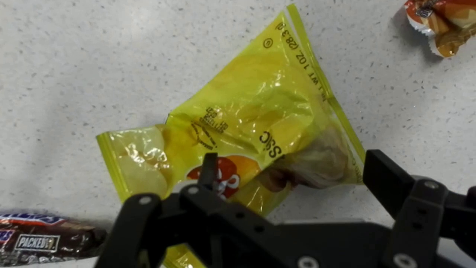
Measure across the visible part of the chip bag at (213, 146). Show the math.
Real span ~ 14.7 cm
Edge pixels: (118, 192), (331, 91)
Span in the image = sqrt((331 - 118)**2 + (192 - 91)**2) = 236 px
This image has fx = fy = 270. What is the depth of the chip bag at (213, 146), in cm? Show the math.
Depth = focal length * real span / span in the image = 270 * 14.7 / 236 = 16.8 cm
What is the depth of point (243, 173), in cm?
15.4
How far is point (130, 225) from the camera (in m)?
0.095
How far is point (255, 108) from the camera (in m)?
0.159
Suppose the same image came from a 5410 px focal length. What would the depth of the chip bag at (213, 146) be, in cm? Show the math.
Depth = focal length * real span / span in the image = 5410 * 14.7 / 236 = 337.0 cm
